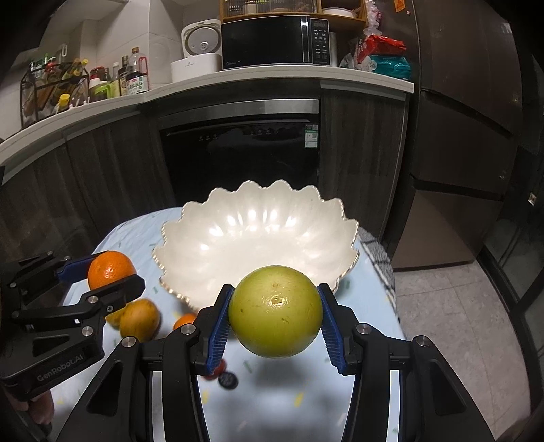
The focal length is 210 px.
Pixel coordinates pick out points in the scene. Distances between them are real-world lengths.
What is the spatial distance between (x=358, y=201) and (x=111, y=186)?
89.3cm

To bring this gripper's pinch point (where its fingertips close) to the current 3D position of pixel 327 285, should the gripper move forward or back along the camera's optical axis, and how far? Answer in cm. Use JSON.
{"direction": "back", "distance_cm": 2.1}

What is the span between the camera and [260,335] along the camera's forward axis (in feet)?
0.26

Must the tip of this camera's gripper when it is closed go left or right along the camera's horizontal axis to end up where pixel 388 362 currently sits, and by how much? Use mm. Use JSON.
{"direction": "right", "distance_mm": 37}

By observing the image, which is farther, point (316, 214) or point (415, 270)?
point (415, 270)

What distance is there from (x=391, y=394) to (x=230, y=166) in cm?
77.7

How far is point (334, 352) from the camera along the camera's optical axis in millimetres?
72

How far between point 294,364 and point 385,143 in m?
0.75

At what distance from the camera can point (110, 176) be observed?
46.9cm

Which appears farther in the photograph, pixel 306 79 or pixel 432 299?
pixel 432 299

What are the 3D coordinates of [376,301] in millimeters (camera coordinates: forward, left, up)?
(241, -132, -89)

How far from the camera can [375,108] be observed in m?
0.56

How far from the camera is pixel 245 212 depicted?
1.268ft

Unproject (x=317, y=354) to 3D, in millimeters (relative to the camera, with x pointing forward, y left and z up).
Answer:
(199, -46, -132)

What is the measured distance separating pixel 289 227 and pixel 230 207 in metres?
0.12

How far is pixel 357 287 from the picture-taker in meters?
0.27

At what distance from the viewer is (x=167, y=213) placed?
1.474 feet

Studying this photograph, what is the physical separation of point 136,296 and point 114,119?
2.108ft

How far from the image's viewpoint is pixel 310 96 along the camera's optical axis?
0.56m

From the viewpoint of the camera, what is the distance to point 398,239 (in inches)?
29.95

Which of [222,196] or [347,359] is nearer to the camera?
[347,359]

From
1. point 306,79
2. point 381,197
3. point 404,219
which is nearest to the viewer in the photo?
point 306,79

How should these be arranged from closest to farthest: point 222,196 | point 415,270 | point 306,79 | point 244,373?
point 244,373 < point 222,196 < point 306,79 < point 415,270

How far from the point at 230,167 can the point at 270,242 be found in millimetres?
490

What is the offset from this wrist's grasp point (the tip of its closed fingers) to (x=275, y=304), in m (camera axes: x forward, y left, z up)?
(-0.048, 0.001, 0.008)

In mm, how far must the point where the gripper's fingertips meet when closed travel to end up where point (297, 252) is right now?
201

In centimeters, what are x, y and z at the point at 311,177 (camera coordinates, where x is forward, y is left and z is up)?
(74.6, -13.6, 20.8)
